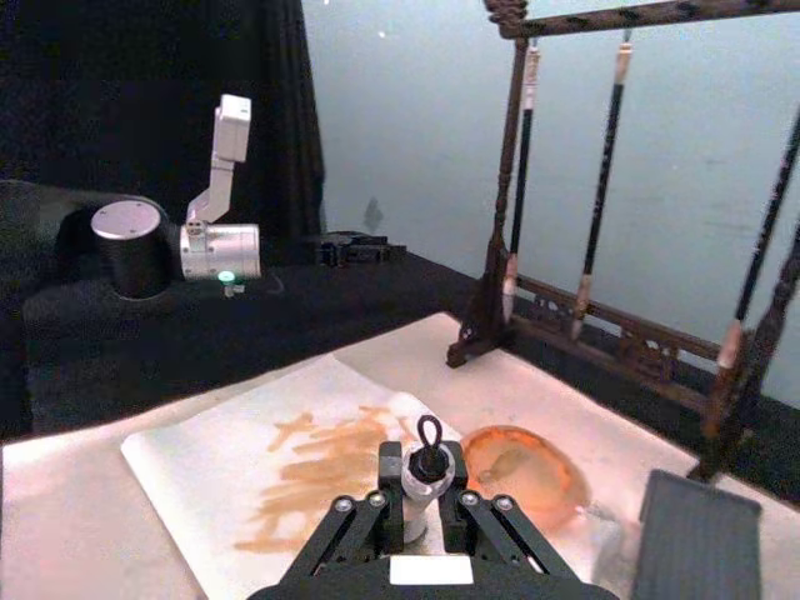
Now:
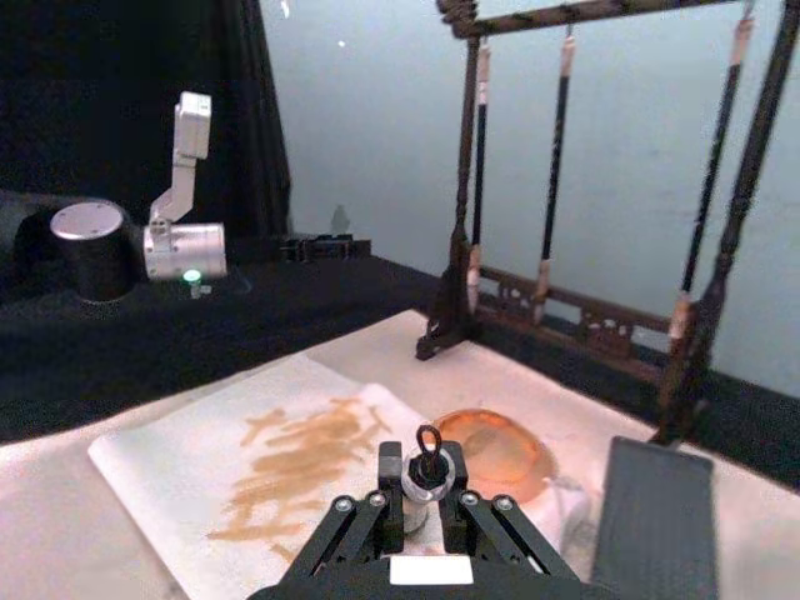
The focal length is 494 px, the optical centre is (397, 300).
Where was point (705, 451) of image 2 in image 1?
[753, 488]
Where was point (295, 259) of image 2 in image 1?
[329, 262]
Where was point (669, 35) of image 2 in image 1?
[734, 37]
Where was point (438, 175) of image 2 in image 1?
[476, 176]
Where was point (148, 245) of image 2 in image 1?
[184, 245]
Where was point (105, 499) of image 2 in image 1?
[136, 499]
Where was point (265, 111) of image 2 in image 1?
[303, 104]
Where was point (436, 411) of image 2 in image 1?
[466, 426]
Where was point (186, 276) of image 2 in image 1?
[221, 277]
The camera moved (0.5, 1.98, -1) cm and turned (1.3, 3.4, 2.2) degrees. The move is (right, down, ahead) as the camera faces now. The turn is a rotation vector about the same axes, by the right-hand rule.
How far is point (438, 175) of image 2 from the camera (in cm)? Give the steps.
Match in image 1: (476, 176)
Lens distortion: small
Corrected for the turn = (476, 176) rotated by (-1.3, -3.4, -2.2) degrees = (441, 186)
Shift in y = 186 - 175 = 11 px
Pixels from centre = 186 - 300 = -114 px
Depth = (focal length * move down - pixels from centre * move ahead) / shift = (494 * 1.98 - (-114) * (-1)) / 11 = (978.12 - 114) / 11 = 864.12 / 11 = 78.6 cm
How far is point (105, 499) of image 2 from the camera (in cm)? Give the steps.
Match in image 1: (136, 499)
Lens distortion: small
Corrected for the turn = (136, 499) rotated by (-1.3, -3.4, -2.2) degrees = (103, 530)
Shift in y = 530 - 499 = 31 px
Pixels from centre = 530 - 300 = 230 px
Depth = (focal length * move down - pixels from centre * move ahead) / shift = (494 * 1.98 - 230 * (-1)) / 31 = (978.12 - (-230)) / 31 = 1208.12 / 31 = 39.0 cm
